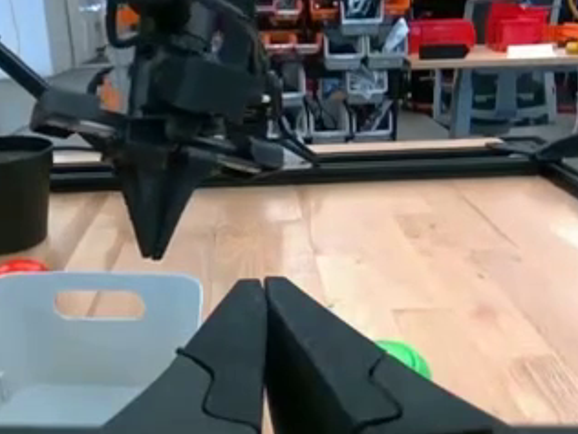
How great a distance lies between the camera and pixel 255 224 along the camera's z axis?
65.2 cm

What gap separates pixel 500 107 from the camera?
3.31m

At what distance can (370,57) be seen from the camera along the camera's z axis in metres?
2.33

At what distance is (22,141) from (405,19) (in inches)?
81.06

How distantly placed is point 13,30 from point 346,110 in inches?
143.21

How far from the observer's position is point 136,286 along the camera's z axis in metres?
0.36

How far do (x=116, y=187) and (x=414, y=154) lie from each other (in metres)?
0.41

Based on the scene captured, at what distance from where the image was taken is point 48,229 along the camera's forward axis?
25.25 inches

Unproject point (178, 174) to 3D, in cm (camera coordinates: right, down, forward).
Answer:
(-7.8, -2.9, 40.9)

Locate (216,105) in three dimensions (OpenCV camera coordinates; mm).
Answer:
(-47, -71, 374)

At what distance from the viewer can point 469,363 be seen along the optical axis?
0.43 meters

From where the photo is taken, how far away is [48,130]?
0.36 metres

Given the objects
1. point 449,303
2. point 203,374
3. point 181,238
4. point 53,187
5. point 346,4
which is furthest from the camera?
point 346,4

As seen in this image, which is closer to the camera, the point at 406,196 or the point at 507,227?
the point at 507,227

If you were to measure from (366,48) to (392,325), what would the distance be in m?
2.08

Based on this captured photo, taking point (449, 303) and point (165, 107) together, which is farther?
point (449, 303)

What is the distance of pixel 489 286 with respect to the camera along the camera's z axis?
0.53 metres

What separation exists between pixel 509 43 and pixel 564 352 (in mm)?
2510

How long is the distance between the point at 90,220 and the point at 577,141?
0.60 meters

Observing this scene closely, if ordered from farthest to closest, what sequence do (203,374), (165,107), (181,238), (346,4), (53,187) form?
1. (346,4)
2. (53,187)
3. (181,238)
4. (165,107)
5. (203,374)

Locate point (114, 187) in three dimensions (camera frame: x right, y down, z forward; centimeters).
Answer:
(-23.1, -3.9, 75.7)

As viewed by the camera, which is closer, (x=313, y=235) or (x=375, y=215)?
(x=313, y=235)

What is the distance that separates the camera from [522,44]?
270.0 centimetres
